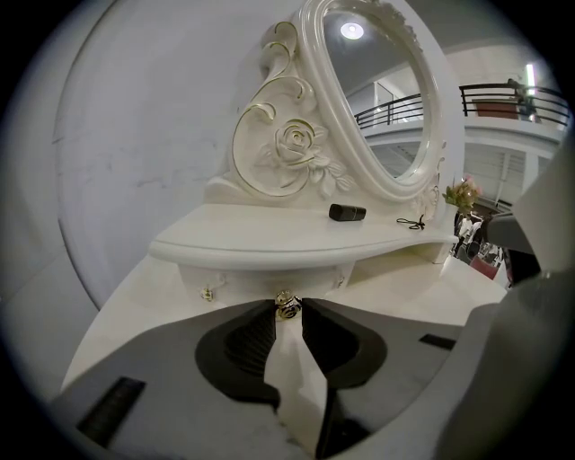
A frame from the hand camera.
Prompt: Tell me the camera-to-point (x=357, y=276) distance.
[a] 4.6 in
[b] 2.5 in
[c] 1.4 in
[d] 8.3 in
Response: [d]

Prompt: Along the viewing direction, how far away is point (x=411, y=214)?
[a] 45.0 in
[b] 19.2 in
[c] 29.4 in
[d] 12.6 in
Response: [d]

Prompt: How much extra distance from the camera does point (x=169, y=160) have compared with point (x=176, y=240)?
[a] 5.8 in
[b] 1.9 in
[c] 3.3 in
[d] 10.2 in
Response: [c]

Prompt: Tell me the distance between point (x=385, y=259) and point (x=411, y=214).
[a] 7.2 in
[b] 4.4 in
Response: [a]

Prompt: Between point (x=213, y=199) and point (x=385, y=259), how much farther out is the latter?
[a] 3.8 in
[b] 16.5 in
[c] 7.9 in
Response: [a]

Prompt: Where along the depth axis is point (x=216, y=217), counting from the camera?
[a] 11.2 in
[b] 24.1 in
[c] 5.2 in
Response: [c]

